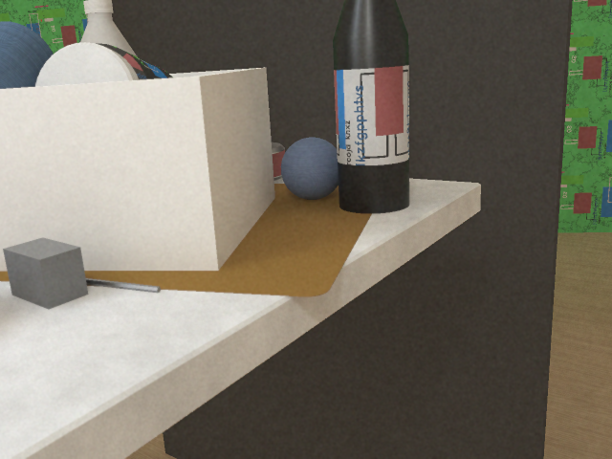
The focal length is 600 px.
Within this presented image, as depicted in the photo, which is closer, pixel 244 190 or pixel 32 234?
pixel 32 234

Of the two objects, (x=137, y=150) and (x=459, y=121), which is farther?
(x=459, y=121)

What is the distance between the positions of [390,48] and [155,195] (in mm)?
216

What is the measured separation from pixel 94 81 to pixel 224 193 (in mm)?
115

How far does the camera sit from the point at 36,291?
0.336 metres

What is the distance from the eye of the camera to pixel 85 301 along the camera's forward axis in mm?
343

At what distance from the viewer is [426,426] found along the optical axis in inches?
40.96

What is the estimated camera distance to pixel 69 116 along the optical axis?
36.6 centimetres

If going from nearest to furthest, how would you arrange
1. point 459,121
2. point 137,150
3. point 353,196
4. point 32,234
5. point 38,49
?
point 137,150 < point 32,234 < point 38,49 < point 353,196 < point 459,121

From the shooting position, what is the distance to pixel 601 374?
1.786 m

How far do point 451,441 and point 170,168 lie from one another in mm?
829

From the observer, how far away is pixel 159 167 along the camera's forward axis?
36.8 cm

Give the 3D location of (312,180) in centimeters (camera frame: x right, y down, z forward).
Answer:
(0.5, -4.3, 52.5)

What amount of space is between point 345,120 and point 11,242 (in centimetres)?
26.4

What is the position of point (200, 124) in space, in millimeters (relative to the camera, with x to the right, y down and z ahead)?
(-63, -62, 357)

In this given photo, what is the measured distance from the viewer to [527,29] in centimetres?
79.1

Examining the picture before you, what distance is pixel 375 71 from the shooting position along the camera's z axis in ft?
1.522
